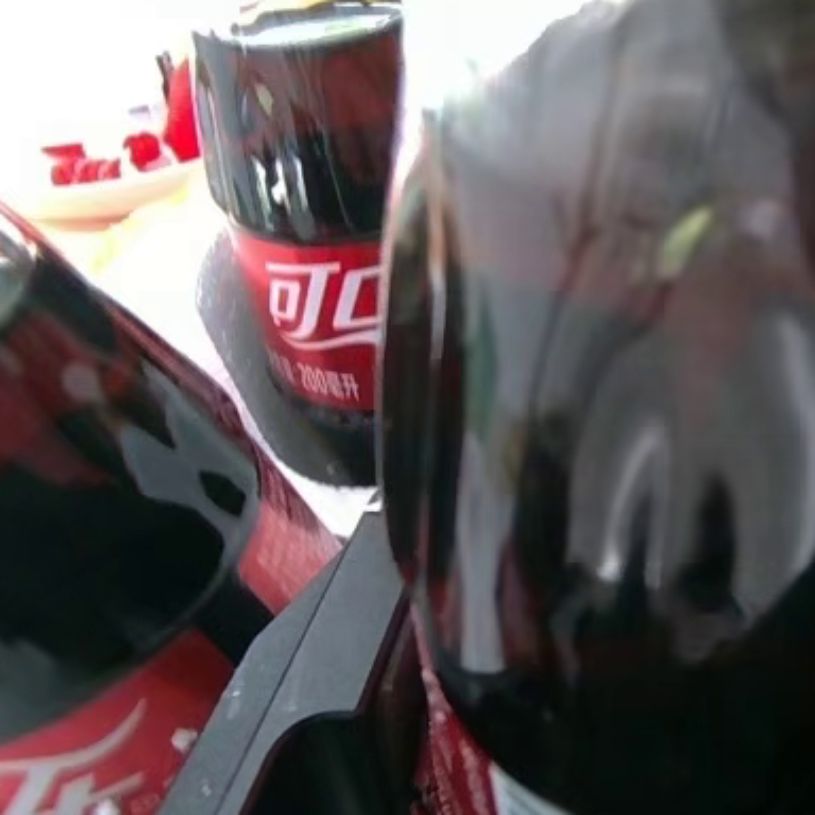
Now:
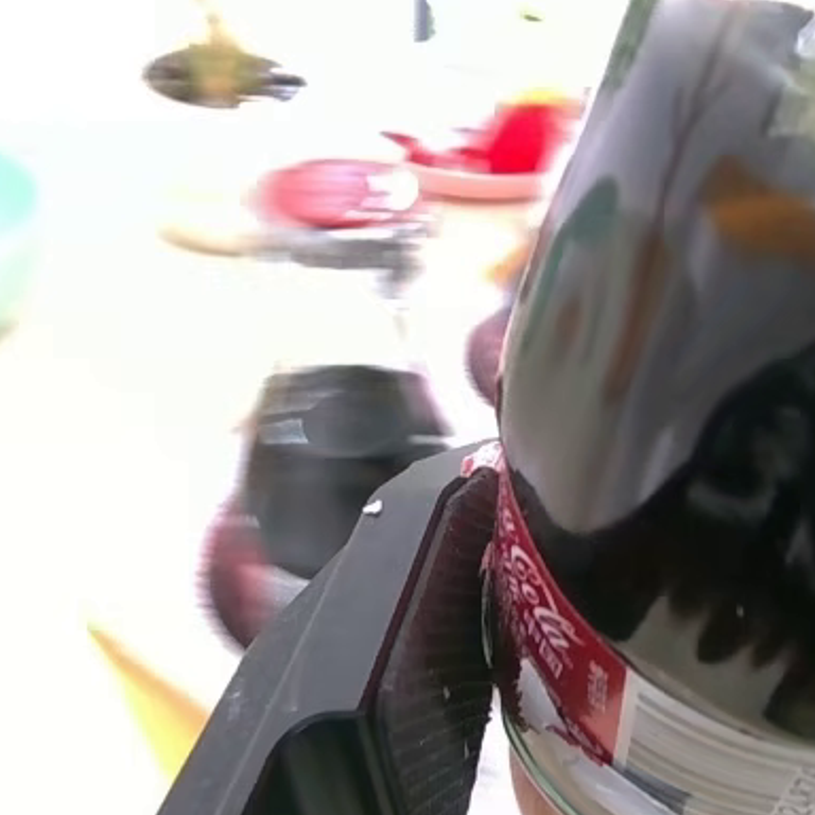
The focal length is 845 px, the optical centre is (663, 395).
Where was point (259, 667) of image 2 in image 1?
on the gripper
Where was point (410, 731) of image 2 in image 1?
on the gripper
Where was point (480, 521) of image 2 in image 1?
on the gripper
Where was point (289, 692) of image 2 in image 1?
on the gripper
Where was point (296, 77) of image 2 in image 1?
out of view
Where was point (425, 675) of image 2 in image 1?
on the gripper
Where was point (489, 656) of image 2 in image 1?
on the gripper
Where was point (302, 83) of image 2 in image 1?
out of view
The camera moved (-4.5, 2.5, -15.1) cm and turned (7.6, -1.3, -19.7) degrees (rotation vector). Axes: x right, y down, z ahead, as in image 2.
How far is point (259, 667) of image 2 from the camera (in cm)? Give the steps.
Match in image 1: it moves with the camera, so can't triangulate
Depth ≈ 6.2 cm
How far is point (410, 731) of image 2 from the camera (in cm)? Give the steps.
Match in image 1: it moves with the camera, so can't triangulate
Depth ≈ 6.3 cm
